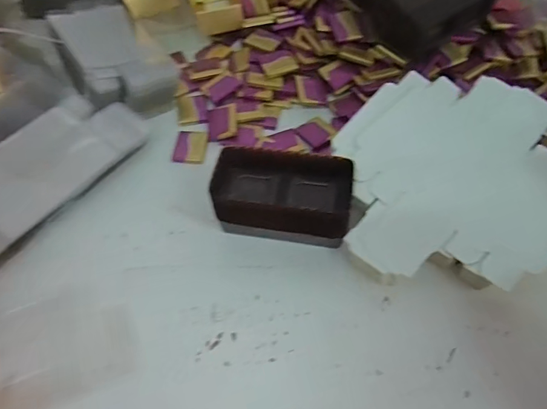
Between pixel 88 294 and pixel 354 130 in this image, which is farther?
pixel 354 130

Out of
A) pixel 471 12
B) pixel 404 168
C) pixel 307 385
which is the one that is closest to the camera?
pixel 307 385

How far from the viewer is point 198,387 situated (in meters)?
0.313

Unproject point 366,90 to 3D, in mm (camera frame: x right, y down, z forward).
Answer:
(103, -125, 451)

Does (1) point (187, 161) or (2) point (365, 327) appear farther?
(1) point (187, 161)

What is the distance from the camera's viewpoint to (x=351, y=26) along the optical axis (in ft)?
1.567

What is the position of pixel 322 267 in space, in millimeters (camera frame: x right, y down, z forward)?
(42, 55, 359)

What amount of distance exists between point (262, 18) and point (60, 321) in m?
0.401

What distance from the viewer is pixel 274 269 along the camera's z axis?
36.3cm

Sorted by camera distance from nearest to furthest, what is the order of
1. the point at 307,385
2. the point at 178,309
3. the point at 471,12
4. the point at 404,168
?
the point at 307,385 < the point at 178,309 < the point at 404,168 < the point at 471,12

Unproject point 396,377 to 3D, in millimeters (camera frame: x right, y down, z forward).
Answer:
(93, 130, 314)

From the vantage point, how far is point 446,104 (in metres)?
0.416

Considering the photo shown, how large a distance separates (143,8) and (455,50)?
36.8cm

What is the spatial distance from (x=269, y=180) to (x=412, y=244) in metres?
0.133

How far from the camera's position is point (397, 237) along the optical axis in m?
0.353

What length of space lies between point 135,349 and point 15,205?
0.169 metres

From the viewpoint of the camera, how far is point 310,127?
443 mm

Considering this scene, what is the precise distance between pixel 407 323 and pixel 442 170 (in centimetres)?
14.5

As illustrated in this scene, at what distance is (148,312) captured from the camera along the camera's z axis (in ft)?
1.123

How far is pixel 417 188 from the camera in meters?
0.376

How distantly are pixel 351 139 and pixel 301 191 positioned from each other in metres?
0.090

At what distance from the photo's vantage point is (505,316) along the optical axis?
1.072 feet

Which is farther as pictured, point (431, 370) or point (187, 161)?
point (187, 161)
